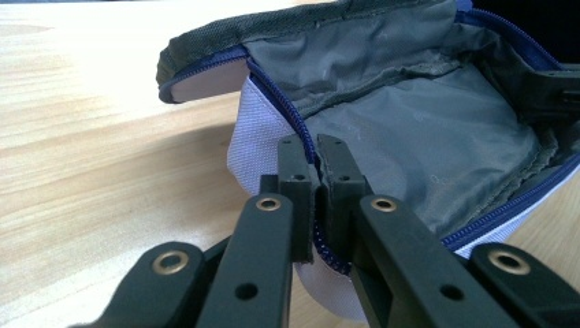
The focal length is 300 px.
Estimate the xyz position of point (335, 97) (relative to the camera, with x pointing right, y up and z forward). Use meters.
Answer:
(0.028, 0.041, 0.184)

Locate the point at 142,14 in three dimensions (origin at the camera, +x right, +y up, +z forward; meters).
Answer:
(-0.156, 0.159, 0.312)

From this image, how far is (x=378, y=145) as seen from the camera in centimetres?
16.9

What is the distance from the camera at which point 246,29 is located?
0.15m

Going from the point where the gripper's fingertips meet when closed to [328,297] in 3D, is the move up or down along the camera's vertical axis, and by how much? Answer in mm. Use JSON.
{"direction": "down", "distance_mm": 51}

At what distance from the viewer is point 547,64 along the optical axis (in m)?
0.19

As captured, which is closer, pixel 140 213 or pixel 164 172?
pixel 140 213

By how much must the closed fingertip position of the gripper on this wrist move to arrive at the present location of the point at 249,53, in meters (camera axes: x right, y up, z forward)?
(-0.031, 0.058, 0.040)

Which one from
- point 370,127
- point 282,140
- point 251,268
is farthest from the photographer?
point 370,127

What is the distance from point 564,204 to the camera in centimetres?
34.5

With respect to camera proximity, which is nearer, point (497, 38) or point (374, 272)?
point (374, 272)

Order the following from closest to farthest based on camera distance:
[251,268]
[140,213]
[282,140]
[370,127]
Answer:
[251,268] < [282,140] < [370,127] < [140,213]

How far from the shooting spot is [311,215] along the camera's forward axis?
8.6cm

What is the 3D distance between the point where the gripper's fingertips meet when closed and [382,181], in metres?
0.06

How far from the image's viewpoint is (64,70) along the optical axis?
24.3 cm

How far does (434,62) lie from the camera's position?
21.3 cm

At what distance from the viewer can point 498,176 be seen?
0.16m

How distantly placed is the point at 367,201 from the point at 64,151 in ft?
0.72

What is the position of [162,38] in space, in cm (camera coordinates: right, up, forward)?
(-13.0, 12.7, 30.0)

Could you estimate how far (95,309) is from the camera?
0.16 m

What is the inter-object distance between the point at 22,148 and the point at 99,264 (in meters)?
0.10

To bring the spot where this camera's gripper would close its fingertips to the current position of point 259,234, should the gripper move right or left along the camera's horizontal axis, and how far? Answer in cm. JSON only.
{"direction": "left", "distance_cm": 1.7}

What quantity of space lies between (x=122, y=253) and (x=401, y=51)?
0.730ft

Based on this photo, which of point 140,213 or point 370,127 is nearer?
point 370,127

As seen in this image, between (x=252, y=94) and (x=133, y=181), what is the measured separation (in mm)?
129

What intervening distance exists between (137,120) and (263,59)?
134mm

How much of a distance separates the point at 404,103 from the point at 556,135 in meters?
0.10
